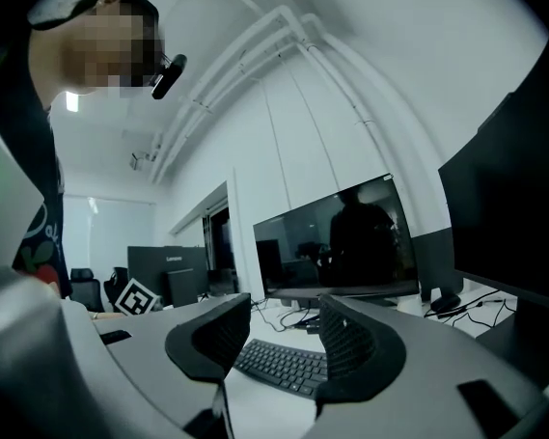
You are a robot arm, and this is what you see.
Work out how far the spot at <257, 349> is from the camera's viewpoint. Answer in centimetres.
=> 35.3 centimetres
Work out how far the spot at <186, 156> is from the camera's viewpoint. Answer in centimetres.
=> 219.9 centimetres
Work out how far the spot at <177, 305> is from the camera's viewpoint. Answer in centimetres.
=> 61.1 centimetres
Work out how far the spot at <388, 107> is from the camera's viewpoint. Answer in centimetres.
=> 52.0 centimetres
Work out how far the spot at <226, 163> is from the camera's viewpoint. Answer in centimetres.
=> 135.7 centimetres
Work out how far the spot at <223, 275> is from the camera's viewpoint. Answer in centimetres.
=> 104.6 centimetres
